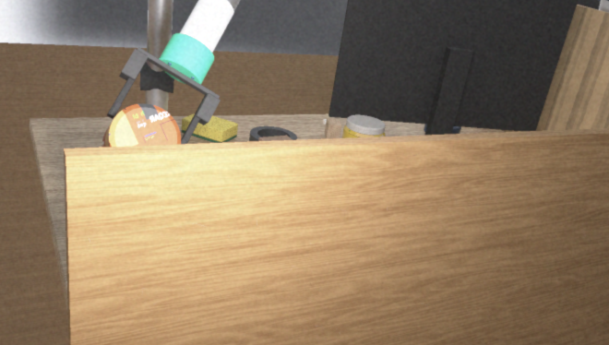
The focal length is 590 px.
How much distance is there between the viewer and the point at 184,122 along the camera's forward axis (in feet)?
4.478

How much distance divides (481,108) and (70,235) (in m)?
1.047

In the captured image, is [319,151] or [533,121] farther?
[533,121]

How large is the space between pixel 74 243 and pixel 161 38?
2.207 feet

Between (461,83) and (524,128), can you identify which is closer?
(461,83)

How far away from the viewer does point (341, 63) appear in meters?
1.287

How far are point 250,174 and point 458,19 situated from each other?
802 mm

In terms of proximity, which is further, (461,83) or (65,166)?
(461,83)

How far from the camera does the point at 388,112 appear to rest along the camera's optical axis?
4.457ft

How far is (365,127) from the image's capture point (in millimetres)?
1135

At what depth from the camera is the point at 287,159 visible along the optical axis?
703 millimetres

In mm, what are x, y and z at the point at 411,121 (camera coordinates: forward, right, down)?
(1381, 251, -120)

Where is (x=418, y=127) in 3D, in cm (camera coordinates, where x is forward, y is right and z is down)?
(167.2, 32.2, -12.7)

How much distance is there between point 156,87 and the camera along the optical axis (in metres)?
1.246

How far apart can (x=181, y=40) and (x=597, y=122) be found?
1139 mm

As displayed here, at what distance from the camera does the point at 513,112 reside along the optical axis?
1427 mm

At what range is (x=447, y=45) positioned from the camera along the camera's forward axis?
1.319 m
